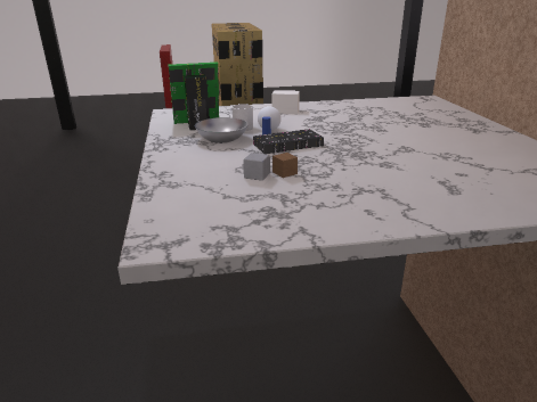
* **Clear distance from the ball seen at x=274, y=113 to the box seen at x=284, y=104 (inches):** 5
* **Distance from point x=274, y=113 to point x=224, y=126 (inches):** 5
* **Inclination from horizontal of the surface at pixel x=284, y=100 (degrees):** 90
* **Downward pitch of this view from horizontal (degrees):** 26
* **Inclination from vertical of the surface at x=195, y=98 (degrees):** 0
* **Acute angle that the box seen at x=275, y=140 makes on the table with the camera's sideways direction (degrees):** 21
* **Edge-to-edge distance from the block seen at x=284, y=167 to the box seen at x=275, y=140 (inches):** 4
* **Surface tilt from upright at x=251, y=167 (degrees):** 0
